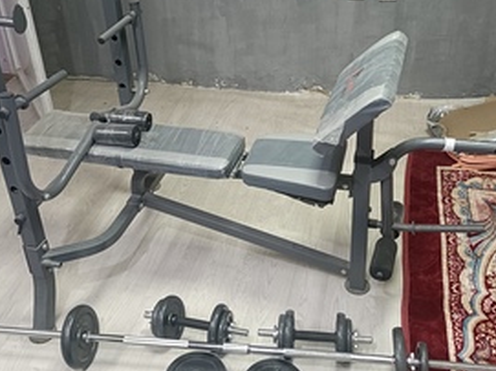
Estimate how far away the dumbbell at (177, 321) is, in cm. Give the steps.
Edges: (147, 318), (246, 329)
Real span ≈ 31.0 cm
Span in pixels = sqrt((246 - 147)^2 + (329 - 318)^2) = 100 px
Focal length ≈ 600 px
Depth = focal length * real span / span in pixels = 600 * 31.0 / 100 = 186.0 cm
